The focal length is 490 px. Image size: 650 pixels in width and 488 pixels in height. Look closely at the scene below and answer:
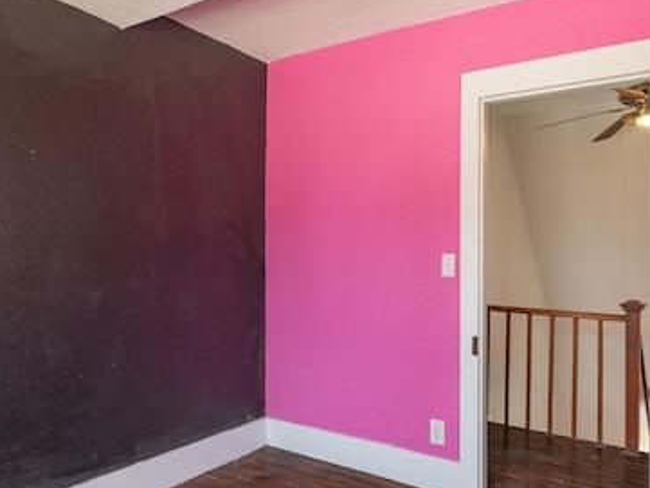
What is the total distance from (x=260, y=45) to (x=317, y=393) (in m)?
2.07

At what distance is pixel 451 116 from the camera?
2450 millimetres

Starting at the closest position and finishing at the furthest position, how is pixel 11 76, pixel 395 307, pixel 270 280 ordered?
pixel 11 76 → pixel 395 307 → pixel 270 280

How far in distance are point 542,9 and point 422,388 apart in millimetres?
1923

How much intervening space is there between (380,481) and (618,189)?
128 inches

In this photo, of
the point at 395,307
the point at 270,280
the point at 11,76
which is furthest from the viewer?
the point at 270,280

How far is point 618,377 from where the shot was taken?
13.5 ft

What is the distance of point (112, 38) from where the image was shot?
2.50 m

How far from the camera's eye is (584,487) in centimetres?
239

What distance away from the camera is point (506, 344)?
3386 mm

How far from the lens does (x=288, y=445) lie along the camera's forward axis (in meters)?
3.08

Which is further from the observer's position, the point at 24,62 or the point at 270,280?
the point at 270,280

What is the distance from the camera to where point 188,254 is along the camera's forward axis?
278 centimetres

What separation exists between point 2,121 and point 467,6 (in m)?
2.07

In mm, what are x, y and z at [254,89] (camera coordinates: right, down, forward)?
(-405, -949, 3161)

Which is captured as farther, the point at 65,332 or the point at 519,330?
the point at 519,330

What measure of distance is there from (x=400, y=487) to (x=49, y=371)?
5.75 ft

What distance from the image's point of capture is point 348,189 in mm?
2850

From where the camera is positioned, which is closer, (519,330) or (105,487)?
(105,487)

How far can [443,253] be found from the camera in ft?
8.12

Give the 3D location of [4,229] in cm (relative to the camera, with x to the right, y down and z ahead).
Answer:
(-125, -5, 216)

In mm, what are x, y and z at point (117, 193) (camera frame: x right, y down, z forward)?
(-953, -233, 2491)

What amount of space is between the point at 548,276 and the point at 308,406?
299cm
